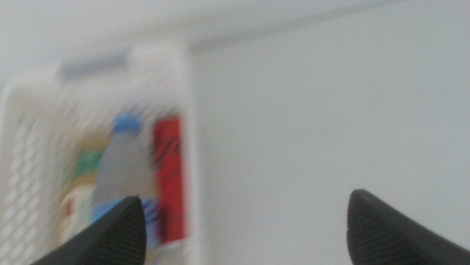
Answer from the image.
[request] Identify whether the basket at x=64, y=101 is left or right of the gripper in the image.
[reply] left
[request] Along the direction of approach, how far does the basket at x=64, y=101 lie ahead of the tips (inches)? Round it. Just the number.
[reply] 10
